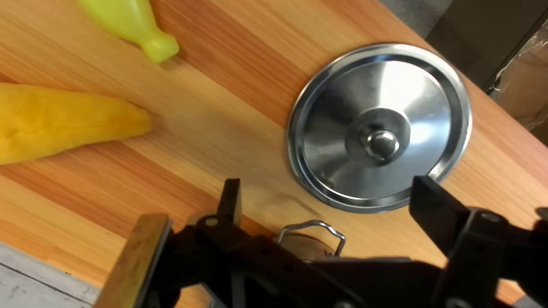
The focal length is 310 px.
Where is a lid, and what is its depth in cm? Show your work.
Position in the image: (334, 154)
Endpoints: (299, 182), (455, 72)
Size in pixels = √((455 − 299)² + (182 − 72)²) = 191 px
Physical size ≈ 10.2 cm
Depth = focal length × physical size ÷ size in pixels = 310 × 10.2 ÷ 191 = 16.6 cm
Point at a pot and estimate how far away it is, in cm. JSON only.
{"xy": [302, 245], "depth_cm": 19.8}
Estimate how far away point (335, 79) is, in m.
0.166
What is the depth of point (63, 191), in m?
0.194
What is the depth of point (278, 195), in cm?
19.5
